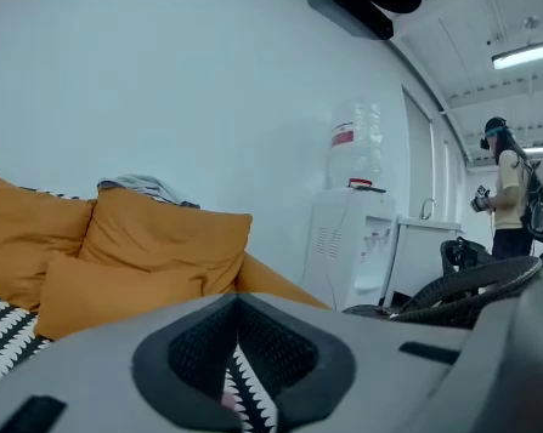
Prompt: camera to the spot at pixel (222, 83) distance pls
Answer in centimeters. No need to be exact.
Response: 74

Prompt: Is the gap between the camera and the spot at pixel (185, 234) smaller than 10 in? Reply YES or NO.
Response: NO

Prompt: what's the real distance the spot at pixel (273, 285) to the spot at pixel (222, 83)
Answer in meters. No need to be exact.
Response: 0.91

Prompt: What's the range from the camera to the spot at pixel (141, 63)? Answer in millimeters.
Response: 559

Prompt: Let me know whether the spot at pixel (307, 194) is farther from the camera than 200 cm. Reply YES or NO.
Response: NO

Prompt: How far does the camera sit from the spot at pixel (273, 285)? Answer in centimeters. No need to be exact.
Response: 40

